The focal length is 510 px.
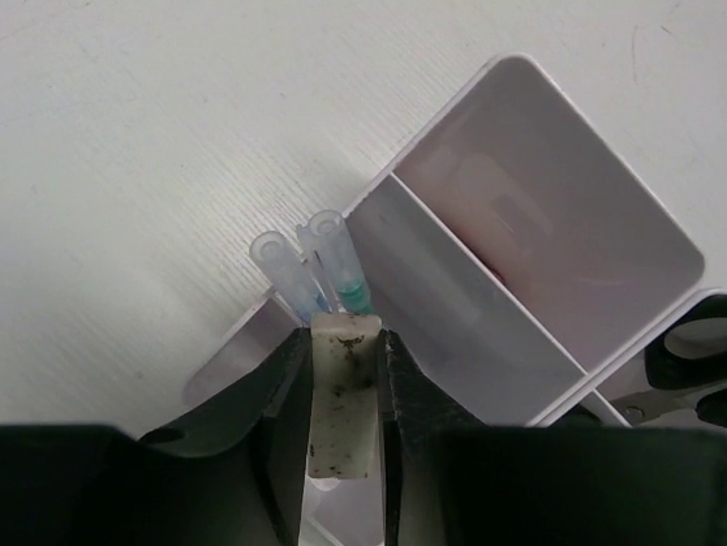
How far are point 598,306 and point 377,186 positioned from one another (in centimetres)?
9.7

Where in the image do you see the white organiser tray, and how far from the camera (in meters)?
(636,215), 0.165 meters

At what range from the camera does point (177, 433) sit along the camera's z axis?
75 millimetres

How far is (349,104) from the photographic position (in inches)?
10.96

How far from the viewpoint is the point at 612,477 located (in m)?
0.032

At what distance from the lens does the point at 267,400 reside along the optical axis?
9.3cm

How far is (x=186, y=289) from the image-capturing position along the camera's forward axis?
0.247m

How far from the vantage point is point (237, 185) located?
0.848 ft

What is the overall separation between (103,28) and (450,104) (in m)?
0.195

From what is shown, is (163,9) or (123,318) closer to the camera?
(123,318)

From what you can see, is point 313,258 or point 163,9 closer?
point 313,258

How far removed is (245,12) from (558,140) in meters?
0.188

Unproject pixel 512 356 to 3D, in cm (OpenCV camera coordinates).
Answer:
(5.8, 3.3, 19.8)

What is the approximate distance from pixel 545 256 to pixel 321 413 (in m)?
0.129

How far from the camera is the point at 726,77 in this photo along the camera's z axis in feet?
1.146

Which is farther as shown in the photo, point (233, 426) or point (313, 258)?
point (313, 258)

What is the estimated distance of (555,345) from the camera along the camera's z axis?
0.539 ft

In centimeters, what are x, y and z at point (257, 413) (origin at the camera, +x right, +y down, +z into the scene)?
(-1.8, 2.4, 8.6)

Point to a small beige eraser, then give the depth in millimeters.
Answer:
(344,398), 145 millimeters
